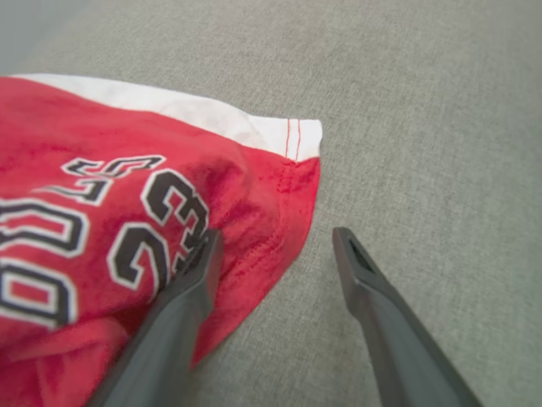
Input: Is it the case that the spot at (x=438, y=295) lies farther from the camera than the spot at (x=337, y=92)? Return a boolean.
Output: False
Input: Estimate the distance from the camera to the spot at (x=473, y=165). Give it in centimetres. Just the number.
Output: 13.4
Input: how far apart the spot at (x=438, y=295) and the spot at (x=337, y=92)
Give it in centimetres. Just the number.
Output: 11.5
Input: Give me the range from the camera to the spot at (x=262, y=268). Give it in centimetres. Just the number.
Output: 11.2
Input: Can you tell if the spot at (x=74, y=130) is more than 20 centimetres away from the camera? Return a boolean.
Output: False
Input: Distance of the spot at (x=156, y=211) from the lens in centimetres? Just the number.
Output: 7.6
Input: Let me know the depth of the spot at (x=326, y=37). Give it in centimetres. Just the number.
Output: 18.3
